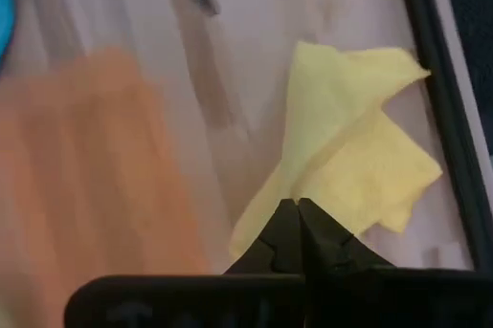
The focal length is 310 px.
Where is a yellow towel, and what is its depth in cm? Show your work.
Pixel: (353, 165)
Endpoints: (283, 141), (423, 189)
Apparent size = √((423 - 283)² + (189 - 141)²) = 148 px
Physical size ≈ 14.4 cm
Distance from the camera = focal length · physical size / apparent size = 310 · 14.4 / 148 = 30.2 cm
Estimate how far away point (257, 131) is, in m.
0.308
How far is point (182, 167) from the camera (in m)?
0.305
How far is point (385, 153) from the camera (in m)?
0.302
